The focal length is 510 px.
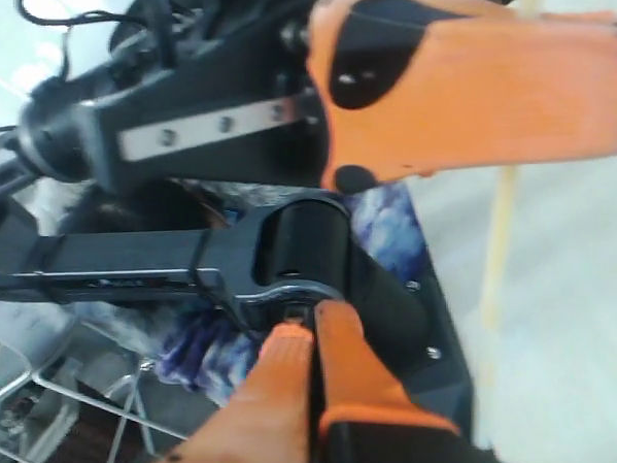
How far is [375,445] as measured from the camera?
0.220ft

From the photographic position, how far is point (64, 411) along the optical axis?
1906 millimetres

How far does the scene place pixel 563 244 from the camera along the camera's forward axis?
41.3cm

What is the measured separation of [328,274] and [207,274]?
9.0 centimetres

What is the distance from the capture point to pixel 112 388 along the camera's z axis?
2.284 meters

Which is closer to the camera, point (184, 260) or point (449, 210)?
point (184, 260)

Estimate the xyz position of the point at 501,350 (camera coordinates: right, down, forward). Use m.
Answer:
(0.148, 0.091, 0.398)

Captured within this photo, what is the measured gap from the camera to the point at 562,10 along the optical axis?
0.591 metres

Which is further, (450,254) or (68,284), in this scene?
(450,254)

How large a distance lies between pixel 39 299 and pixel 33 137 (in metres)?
0.190

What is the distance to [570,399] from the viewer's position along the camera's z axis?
13.53 inches

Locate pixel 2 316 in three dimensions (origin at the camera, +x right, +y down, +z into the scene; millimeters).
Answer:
(-617, 170, 1044)

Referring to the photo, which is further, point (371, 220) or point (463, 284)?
point (371, 220)

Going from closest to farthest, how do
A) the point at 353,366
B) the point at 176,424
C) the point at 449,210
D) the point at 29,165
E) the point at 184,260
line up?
the point at 353,366 < the point at 29,165 < the point at 184,260 < the point at 449,210 < the point at 176,424

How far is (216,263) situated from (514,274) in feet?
0.807

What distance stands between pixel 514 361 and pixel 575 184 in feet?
0.547

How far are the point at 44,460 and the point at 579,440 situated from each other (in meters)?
1.924

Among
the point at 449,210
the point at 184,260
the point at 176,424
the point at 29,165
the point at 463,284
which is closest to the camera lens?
the point at 29,165

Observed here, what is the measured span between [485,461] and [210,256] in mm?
331

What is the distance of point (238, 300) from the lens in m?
0.359

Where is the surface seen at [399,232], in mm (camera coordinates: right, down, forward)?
(96, 1, 538)

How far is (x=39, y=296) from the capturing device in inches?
16.93

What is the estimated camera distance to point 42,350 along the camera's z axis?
3.659 ft
